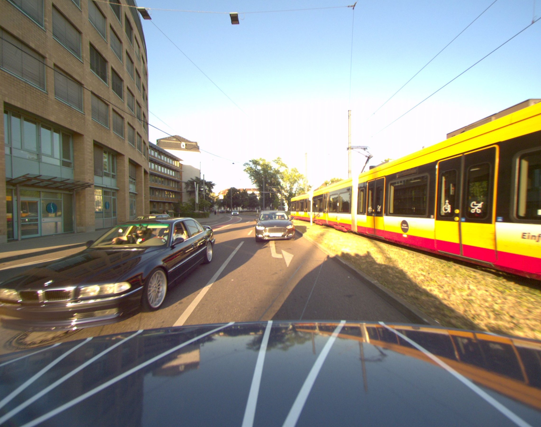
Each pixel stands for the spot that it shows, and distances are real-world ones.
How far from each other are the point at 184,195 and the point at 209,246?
6648 cm

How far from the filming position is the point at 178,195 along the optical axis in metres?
62.4

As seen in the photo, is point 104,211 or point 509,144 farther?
point 104,211

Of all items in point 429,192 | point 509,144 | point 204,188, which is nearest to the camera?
point 509,144

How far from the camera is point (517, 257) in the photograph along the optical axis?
3.82 m

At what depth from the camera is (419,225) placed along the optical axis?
20.6 feet

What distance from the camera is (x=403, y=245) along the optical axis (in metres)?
7.04

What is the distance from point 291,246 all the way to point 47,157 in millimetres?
15647

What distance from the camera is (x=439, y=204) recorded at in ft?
18.0

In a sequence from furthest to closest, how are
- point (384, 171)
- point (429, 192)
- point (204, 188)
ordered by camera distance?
point (204, 188), point (384, 171), point (429, 192)

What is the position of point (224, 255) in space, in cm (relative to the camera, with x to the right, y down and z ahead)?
(-172, 154, 795)

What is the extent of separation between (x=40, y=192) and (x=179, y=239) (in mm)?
13385

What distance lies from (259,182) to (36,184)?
65259 mm

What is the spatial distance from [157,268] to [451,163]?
22.3 feet

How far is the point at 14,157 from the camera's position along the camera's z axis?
11.6 m

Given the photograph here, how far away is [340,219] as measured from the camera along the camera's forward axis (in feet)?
43.5

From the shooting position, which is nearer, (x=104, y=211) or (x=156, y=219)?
(x=156, y=219)

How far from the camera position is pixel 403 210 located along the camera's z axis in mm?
9927

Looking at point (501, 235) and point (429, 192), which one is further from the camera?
point (429, 192)

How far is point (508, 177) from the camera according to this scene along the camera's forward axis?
4066mm

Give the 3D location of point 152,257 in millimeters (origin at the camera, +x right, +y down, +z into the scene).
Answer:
(-2042, 769, 3735)

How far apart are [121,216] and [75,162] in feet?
22.1

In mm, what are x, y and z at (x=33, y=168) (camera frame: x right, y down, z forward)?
(-13485, -2581, 12259)
